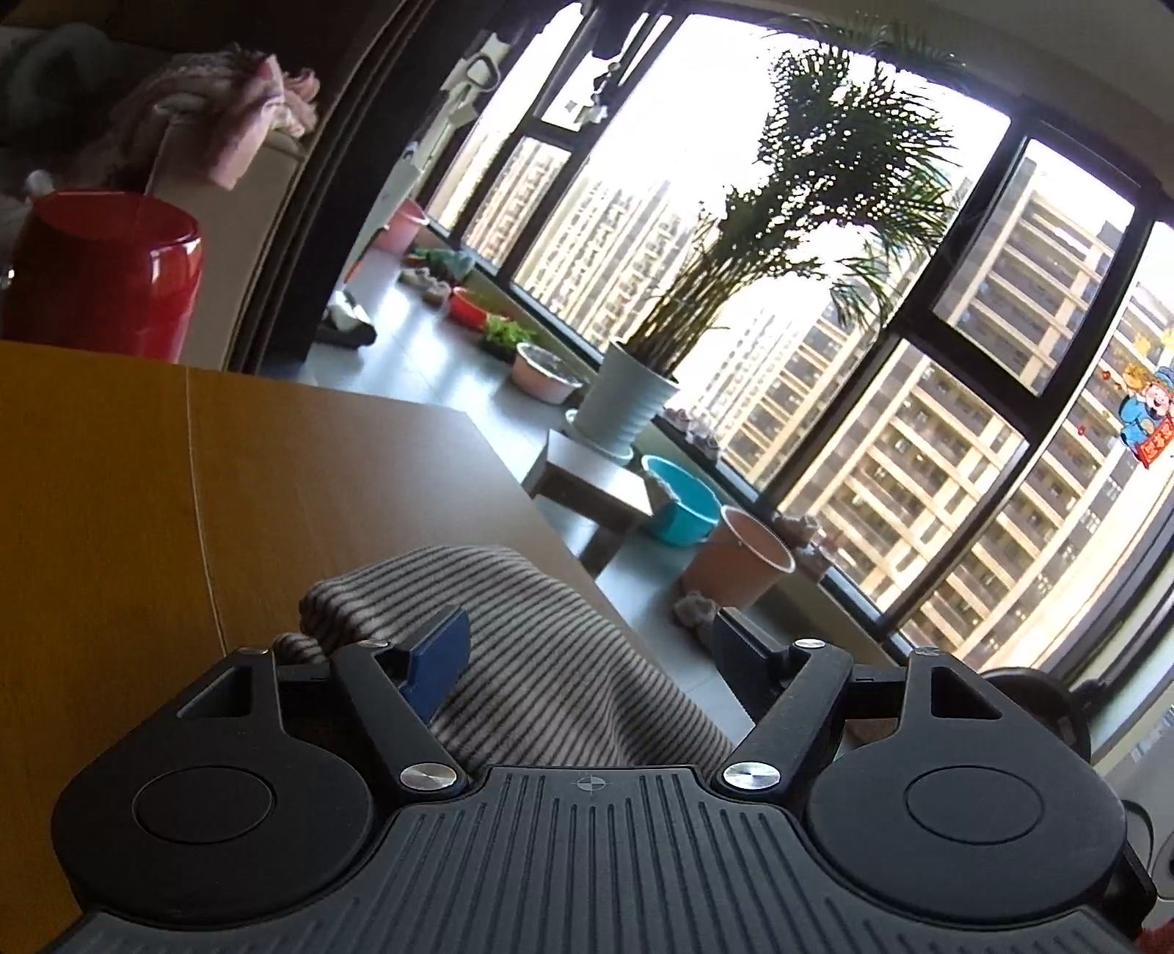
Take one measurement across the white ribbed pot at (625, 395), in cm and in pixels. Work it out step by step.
Actual span ≈ 25.6 cm
Opposite edges: (591, 387), (646, 425)
Apparent span = √((646 − 591)² + (425 − 387)²) = 67 px
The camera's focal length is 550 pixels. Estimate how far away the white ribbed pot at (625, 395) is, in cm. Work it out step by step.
Distance from the camera = focal length × actual span / apparent span = 550 × 25.6 / 67 = 210.1 cm
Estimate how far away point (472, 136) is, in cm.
336.5
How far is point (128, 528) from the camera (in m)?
0.197
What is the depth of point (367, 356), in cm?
180.5
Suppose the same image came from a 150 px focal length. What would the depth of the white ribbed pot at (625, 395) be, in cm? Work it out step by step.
Distance from the camera = focal length × actual span / apparent span = 150 × 25.6 / 67 = 57.3 cm
